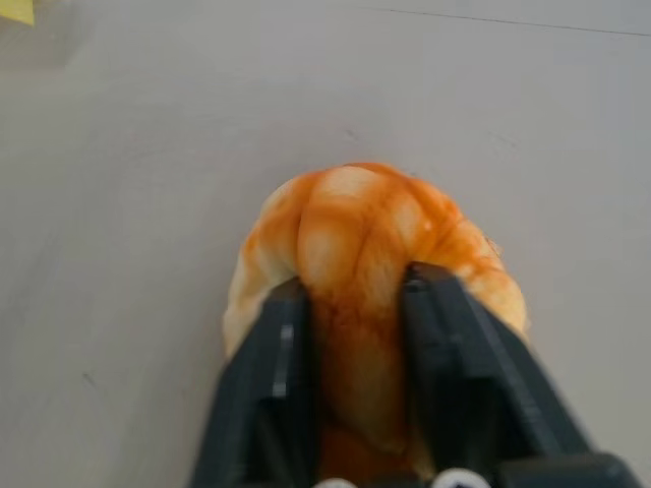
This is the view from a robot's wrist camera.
Operator: Is pixel column 136, row 303 at a shallower depth than the orange bun near column 366, row 239?
A) Yes
B) No
Robot: B)
Operator: Is pixel column 516, row 29 nearer the camera than pixel column 144, row 272, or is it the reverse?
A) pixel column 144, row 272
B) pixel column 516, row 29
Robot: A)
Operator: I'm wondering how far the orange bun near column 366, row 239 is from pixel column 516, row 29.
A) 13.7cm
B) 56.5cm
C) 35.2cm
D) 22.0cm
Robot: D)
Operator: Any idea how far pixel column 136, row 303 is from pixel column 307, row 246?
A) 3.3cm
B) 1.5cm
C) 7.0cm
Robot: C)
Operator: In three-dimensional space, how far apart are pixel column 344, row 411 and pixel column 532, row 374?
A) 1.0cm
B) 1.8cm
C) 3.3cm
Robot: C)
Operator: How do pixel column 280, row 109 and pixel column 344, row 411 compare, which is closer to the camera?
A) pixel column 344, row 411
B) pixel column 280, row 109
Robot: A)
Operator: quick q: pixel column 532, row 374 under 8.4cm from the cam?
A) Yes
B) No
Robot: A)
